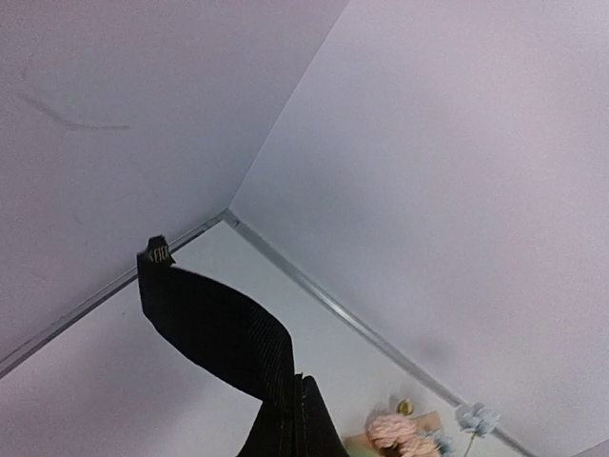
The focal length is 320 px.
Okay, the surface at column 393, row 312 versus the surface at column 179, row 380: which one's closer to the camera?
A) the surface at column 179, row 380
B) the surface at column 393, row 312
A)
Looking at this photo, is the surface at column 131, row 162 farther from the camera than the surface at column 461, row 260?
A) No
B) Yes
A)
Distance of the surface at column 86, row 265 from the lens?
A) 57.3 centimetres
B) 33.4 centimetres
B)
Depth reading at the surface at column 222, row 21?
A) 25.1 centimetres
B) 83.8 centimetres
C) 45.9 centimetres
A)
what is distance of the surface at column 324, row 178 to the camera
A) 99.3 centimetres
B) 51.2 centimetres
B)
